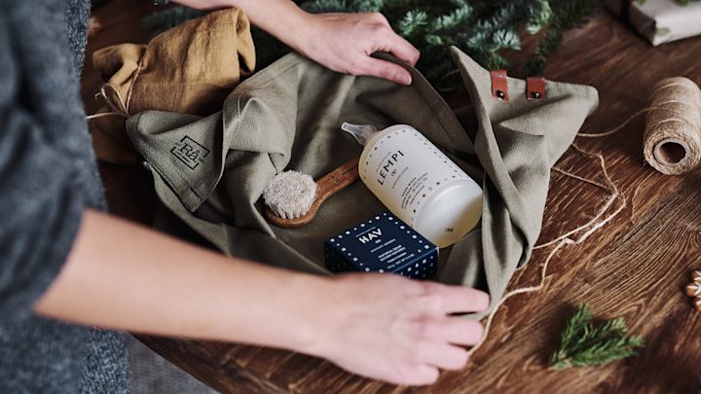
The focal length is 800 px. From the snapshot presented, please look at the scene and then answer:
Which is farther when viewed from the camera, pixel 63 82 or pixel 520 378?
pixel 520 378

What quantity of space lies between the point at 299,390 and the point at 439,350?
0.13 metres

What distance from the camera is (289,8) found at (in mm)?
1010

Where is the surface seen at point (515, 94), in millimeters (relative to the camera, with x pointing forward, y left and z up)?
(982, -202, 125)

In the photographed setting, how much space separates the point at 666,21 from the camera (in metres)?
1.17

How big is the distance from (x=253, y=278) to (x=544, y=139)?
414 millimetres

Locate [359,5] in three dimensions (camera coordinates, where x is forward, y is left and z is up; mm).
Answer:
(1136, -13, 271)

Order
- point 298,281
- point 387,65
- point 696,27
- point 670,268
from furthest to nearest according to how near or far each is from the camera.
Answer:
1. point 696,27
2. point 387,65
3. point 670,268
4. point 298,281

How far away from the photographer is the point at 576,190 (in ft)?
3.05

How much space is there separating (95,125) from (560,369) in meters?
0.62

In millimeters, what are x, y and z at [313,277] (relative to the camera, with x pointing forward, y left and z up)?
(662, 31, -67)

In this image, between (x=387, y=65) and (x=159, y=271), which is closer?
(x=159, y=271)

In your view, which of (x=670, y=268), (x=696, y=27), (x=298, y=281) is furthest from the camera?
(x=696, y=27)

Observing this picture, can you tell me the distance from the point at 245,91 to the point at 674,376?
1.75 feet

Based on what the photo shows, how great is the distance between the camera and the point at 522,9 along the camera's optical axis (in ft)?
3.60

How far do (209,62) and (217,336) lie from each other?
428 mm

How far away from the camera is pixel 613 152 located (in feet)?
3.25

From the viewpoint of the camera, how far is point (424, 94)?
0.96m

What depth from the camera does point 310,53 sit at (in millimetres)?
1005

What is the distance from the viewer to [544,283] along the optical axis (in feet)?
2.68

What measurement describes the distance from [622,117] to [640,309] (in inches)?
13.7

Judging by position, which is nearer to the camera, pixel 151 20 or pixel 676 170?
pixel 676 170

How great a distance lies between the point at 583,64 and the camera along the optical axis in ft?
3.81
